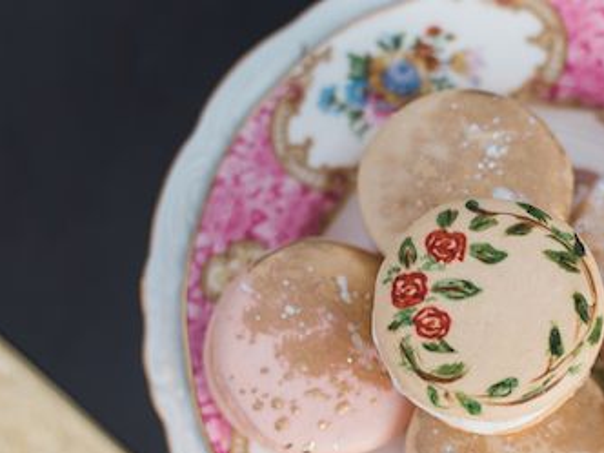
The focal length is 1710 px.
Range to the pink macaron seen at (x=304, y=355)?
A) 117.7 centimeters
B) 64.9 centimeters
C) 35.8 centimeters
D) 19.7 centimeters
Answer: C
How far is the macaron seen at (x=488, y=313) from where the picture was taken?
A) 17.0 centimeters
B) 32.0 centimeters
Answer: B
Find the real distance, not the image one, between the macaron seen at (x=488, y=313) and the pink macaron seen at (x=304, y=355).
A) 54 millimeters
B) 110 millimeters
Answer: A
